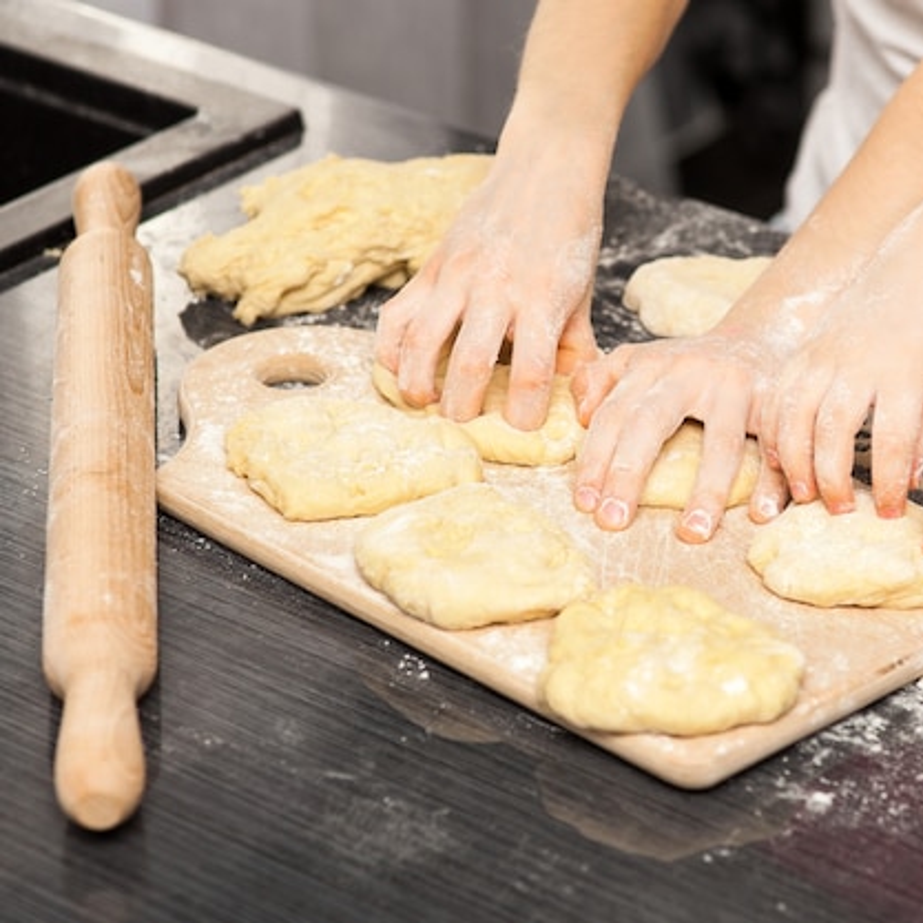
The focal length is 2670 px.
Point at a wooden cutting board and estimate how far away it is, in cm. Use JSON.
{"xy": [636, 552], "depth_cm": 136.1}
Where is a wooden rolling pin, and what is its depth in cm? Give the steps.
Position in the image: (102, 510)
Edge pixels: (96, 828), (109, 164)
Size in pixels = sqrt((109 - 96)**2 + (828 - 164)**2) = 664 px
Physical size ~ 33.1 cm
Depth = focal length * physical size / size in pixels = 2670 * 33.1 / 664 = 133.1 cm
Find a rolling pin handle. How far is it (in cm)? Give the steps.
Position in the image: (98, 753)
Edge pixels: (98, 673), (98, 831)
Size in pixels = 831 - 673 = 158 px
Physical size ~ 7.0 cm
Depth = focal length * physical size / size in pixels = 2670 * 7.0 / 158 = 118.3 cm
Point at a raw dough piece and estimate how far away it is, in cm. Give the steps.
Position in the image: (330, 233)
Edge pixels: (189, 286), (490, 167)
Size in pixels = sqrt((490 - 189)**2 + (286 - 167)**2) = 324 px
Physical size ~ 19.6 cm
Depth = focal length * physical size / size in pixels = 2670 * 19.6 / 324 = 161.5 cm
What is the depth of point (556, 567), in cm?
130.9
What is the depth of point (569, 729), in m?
1.251
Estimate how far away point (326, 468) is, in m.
1.378
